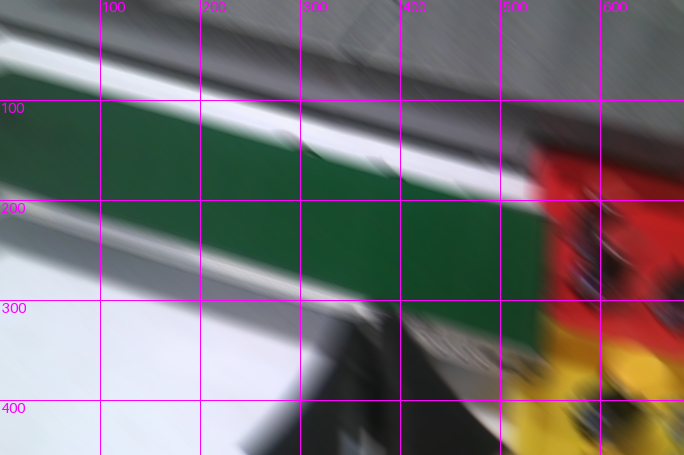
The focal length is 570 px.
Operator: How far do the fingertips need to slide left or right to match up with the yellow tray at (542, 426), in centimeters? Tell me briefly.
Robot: Best guess: 12.2 cm to the right.
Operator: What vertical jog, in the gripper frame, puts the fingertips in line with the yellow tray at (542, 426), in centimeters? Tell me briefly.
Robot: A correction of 22.5 cm down.
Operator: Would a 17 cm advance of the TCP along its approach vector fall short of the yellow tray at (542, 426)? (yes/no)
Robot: Yes
